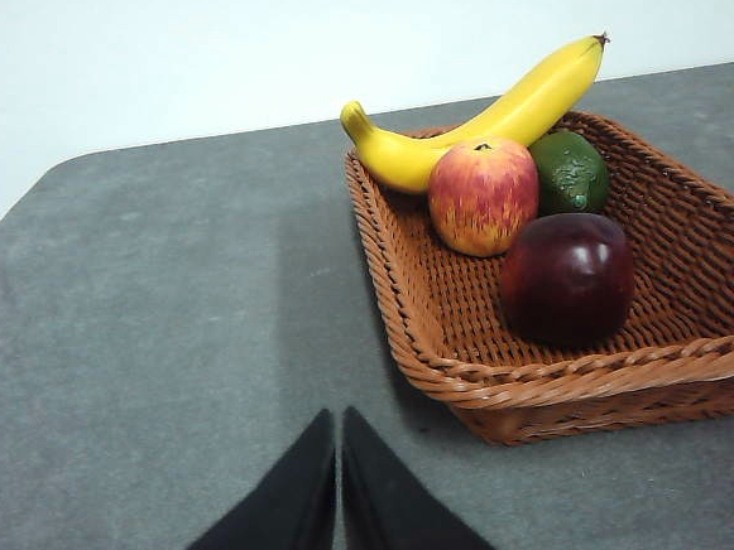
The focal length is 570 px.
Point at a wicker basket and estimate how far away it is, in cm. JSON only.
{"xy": [665, 368], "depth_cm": 20.5}
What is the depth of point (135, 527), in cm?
24.3
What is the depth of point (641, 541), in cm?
21.6
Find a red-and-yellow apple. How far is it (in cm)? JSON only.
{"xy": [483, 184], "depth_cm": 34.1}
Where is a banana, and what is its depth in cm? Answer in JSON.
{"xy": [527, 110], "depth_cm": 39.7}
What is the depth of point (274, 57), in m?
0.663
